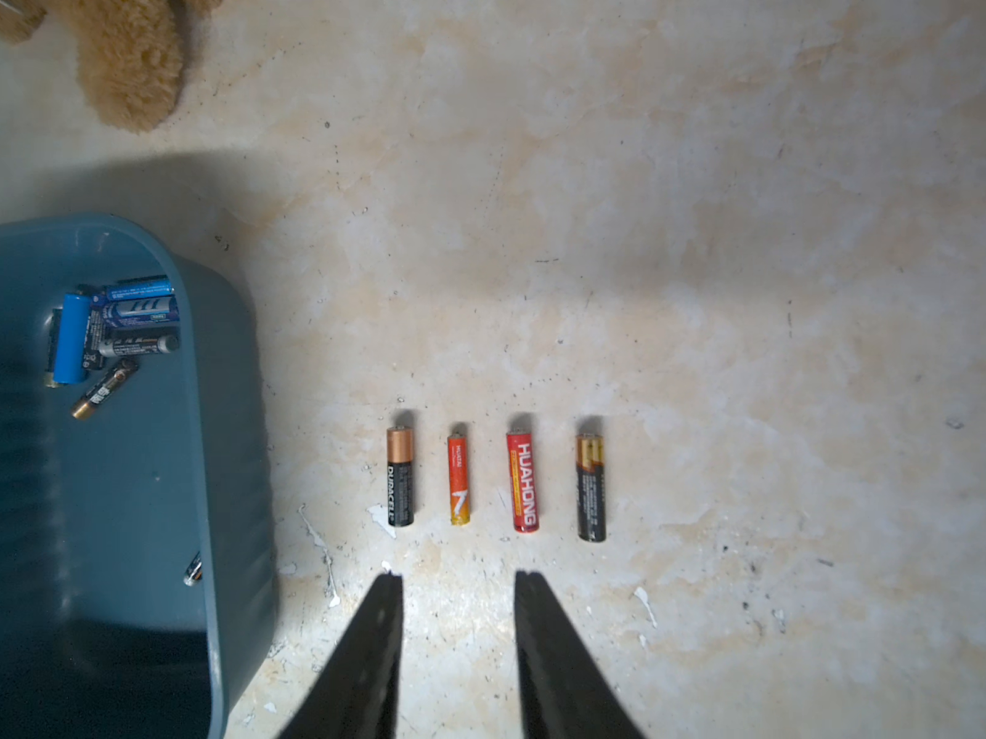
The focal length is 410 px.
If the gripper were to line up with the black-and-copper battery @ 400,442, would it shift left or right? Return JSON.
Answer: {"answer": "left"}
How far do the arm's fingertips sit from the orange battery @ 458,450 in cm? Return JSON.
Answer: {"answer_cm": 12.5}
